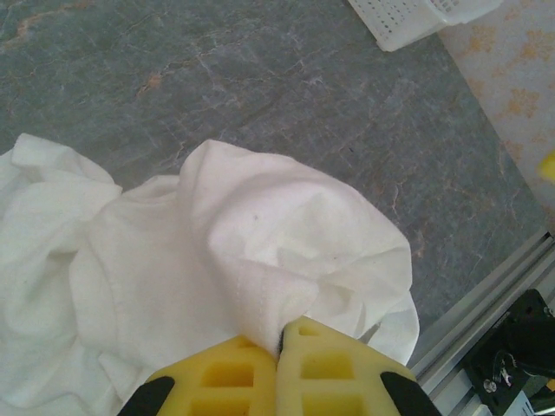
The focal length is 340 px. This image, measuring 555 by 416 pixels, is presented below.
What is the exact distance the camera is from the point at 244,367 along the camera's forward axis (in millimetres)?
71

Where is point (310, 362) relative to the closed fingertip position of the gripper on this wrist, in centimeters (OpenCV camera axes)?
(0.6, -0.3, -2.3)

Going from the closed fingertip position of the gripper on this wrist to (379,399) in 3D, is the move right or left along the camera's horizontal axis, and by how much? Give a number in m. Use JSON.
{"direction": "right", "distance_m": 0.016}

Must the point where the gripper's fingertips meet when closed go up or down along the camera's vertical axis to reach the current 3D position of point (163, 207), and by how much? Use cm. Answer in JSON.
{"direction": "up", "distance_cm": 3.6}

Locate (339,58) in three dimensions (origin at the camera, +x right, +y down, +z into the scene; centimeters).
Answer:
(9.3, -21.2, 47.8)

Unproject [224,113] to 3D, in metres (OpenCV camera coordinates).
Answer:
(-0.052, -0.101, 0.361)

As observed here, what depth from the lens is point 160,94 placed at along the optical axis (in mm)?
335

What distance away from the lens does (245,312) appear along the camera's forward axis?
0.084 metres

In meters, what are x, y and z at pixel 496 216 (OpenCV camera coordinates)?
(0.343, 0.011, 0.519)

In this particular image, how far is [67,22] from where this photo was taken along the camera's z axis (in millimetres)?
317

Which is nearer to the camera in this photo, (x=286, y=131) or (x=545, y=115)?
(x=286, y=131)

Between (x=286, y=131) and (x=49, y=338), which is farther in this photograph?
(x=286, y=131)

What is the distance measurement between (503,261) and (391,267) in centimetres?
42.3

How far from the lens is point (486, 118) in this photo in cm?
60.9

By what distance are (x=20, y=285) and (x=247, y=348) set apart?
0.178 metres

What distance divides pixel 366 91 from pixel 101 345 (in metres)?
0.442

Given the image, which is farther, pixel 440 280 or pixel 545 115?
pixel 545 115

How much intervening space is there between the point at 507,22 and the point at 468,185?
0.326 meters

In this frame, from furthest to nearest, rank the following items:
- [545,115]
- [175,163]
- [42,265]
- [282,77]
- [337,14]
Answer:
[545,115], [337,14], [282,77], [175,163], [42,265]

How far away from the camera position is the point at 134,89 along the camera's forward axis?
12.79 inches

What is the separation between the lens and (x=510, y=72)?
0.615 m

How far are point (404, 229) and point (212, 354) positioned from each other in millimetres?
389

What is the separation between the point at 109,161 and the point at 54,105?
2.60 inches

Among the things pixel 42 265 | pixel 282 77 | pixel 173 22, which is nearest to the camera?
pixel 42 265

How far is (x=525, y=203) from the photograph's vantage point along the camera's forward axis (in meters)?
0.571

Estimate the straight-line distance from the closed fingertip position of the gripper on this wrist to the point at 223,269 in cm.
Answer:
2.3

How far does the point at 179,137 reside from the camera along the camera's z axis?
0.328 metres
